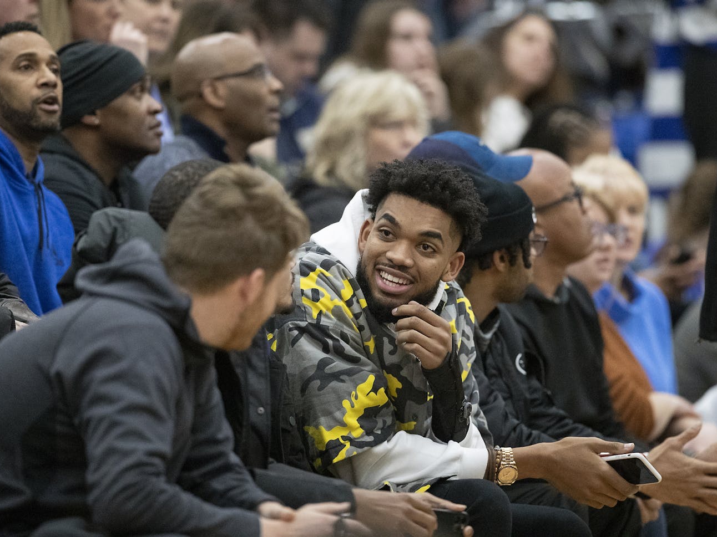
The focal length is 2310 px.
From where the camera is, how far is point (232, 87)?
10.5m

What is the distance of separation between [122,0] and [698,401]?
3.56 metres

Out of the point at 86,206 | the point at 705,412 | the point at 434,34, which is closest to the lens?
the point at 86,206

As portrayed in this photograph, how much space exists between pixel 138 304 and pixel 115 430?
15.1 inches

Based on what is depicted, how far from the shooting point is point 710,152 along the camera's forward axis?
1673 centimetres

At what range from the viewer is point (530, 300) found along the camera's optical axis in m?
8.96

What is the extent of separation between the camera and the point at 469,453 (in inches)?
255

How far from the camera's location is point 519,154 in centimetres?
908

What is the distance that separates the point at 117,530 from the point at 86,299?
52 centimetres

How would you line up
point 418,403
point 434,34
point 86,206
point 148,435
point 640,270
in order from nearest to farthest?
point 148,435, point 418,403, point 86,206, point 640,270, point 434,34

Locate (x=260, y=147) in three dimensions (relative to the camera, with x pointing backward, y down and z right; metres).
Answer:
(-13.71, -0.72, -0.58)

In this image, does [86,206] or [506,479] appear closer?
[506,479]

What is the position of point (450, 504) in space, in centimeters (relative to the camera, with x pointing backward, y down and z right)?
(-550, 56, 22)

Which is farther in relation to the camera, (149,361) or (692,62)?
(692,62)

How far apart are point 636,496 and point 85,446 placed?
3.73 metres

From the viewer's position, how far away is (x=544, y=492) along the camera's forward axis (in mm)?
7425

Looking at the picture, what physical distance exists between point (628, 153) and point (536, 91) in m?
1.71

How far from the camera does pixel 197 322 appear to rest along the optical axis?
15.5ft

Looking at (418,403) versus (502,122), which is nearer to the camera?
(418,403)

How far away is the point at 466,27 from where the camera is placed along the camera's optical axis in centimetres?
1902

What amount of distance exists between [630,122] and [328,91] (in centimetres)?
428

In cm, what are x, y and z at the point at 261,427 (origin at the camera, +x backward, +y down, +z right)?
(-587, 41, -25)

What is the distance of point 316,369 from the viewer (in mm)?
6191
